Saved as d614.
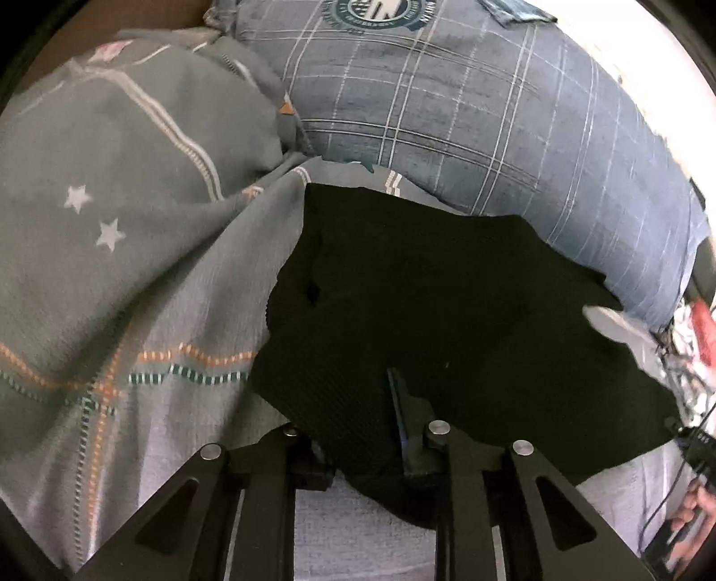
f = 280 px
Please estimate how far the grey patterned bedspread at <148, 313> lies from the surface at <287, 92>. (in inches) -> It's about 13.3 inches.
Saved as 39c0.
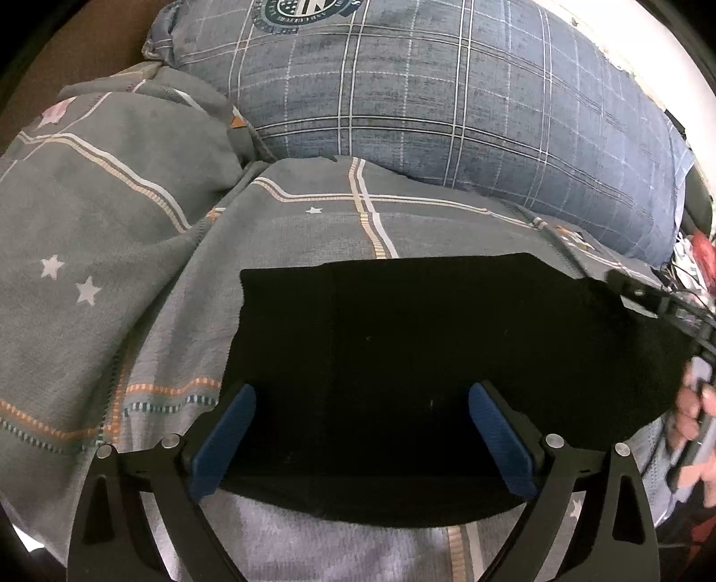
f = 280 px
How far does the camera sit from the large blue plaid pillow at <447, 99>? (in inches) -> It's about 11.5 inches away.
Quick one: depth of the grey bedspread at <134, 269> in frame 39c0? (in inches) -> 5.4 inches from the camera.
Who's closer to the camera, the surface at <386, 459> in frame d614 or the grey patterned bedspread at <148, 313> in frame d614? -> It's the surface at <386, 459> in frame d614.
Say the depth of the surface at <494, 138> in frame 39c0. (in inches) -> Roughly 12.6 inches.
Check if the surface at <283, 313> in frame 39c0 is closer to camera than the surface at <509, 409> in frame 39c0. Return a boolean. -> false
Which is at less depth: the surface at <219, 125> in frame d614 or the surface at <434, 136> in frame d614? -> The surface at <219, 125> in frame d614, I think.
